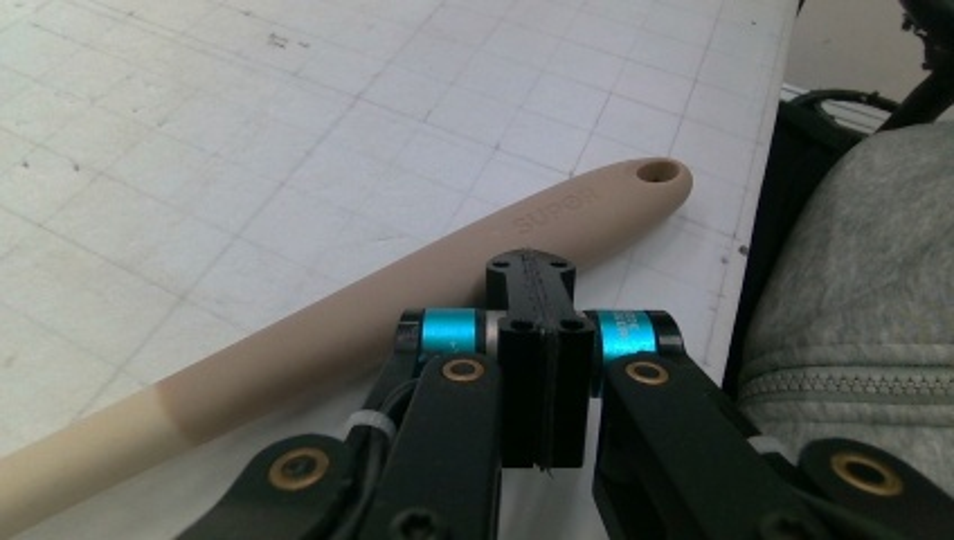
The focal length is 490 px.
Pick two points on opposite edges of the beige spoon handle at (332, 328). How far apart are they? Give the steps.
Physical span ≈ 1.5 cm
Edges: (319, 301), (354, 374)
Span in pixels = √((354 - 319)² + (374 - 301)²) = 81 px
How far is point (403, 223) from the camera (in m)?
0.128
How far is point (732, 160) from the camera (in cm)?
14.4
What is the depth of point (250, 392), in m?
0.083
